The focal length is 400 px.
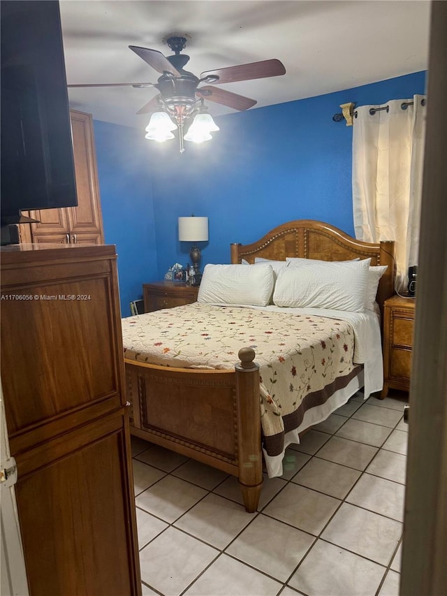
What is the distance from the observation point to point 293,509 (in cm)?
194

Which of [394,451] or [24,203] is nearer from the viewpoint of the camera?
[24,203]

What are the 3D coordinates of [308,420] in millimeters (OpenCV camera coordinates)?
(488, 703, 2305)

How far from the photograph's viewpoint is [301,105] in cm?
363

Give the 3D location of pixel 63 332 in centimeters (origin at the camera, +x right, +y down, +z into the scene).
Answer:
(-38, 8, 94)

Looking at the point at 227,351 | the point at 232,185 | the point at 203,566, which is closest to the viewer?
the point at 203,566

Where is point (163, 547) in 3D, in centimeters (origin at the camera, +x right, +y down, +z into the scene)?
(-26, 108, 173)

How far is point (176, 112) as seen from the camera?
2.43m

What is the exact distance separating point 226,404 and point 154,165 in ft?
11.7

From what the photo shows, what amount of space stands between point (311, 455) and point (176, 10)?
2528 mm

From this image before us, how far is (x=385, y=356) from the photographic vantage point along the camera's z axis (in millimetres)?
3088

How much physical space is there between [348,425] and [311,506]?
0.90m

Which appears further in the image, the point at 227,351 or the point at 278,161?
the point at 278,161

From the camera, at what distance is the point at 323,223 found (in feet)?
11.9

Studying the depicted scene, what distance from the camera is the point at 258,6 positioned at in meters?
2.00

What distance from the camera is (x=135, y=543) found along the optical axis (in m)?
1.19

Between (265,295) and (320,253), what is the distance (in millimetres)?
687

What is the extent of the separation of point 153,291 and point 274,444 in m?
2.82

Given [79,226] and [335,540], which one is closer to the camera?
[335,540]

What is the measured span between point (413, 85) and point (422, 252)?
10.9 feet

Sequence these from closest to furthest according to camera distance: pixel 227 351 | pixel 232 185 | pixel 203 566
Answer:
pixel 203 566, pixel 227 351, pixel 232 185

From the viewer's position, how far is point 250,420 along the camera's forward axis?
1.82 meters

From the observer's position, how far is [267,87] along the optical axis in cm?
326
